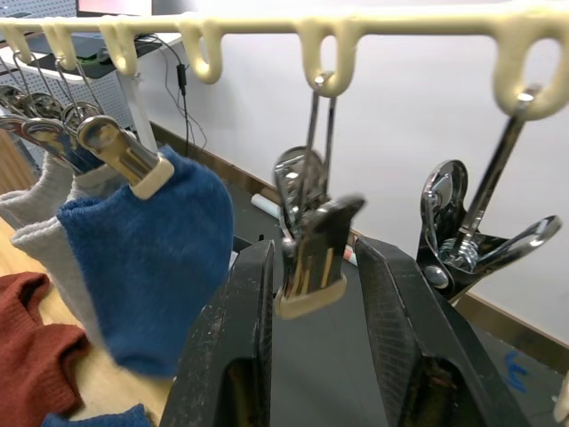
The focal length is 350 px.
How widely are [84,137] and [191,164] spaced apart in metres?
0.06

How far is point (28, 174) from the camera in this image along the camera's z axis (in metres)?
0.48

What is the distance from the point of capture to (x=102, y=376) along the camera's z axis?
27.9cm

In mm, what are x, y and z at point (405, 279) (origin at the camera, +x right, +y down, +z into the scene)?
(26, 15, 74)

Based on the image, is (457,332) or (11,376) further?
(11,376)

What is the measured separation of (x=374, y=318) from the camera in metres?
0.08

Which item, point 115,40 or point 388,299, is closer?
point 388,299

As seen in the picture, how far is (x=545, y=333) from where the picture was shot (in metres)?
0.93

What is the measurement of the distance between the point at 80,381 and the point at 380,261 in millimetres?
297

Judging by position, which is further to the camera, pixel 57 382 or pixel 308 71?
pixel 57 382

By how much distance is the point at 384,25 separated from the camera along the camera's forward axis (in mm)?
61

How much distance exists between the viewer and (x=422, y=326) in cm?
6.4

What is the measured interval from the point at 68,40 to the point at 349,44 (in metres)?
0.10

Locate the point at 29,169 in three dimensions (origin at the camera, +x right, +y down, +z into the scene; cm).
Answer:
(-34.7, -5.7, 46.6)

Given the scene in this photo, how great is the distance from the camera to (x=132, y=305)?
0.19 meters

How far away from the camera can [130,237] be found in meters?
0.17

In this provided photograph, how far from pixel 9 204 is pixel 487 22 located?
0.22 metres
